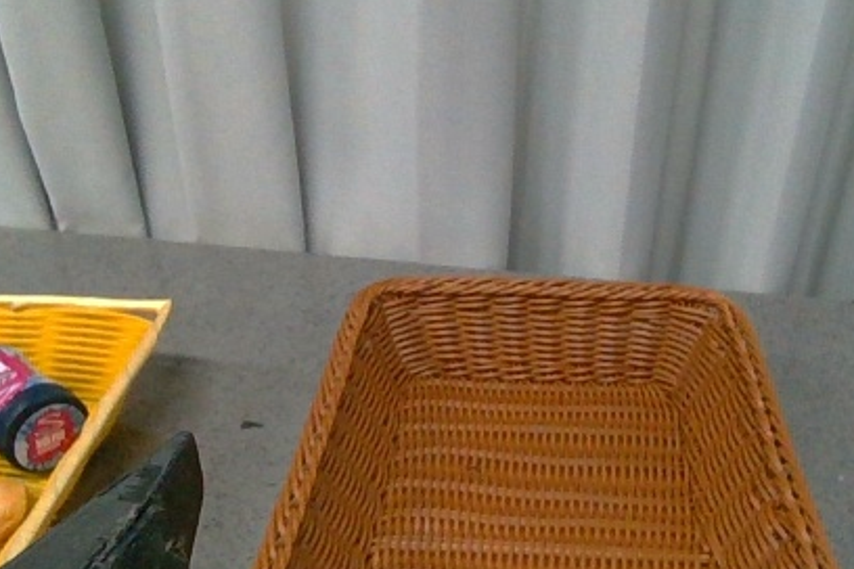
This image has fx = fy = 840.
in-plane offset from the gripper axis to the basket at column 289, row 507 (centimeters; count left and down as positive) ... (8.5, 21.1)
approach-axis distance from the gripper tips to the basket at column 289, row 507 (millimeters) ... 194
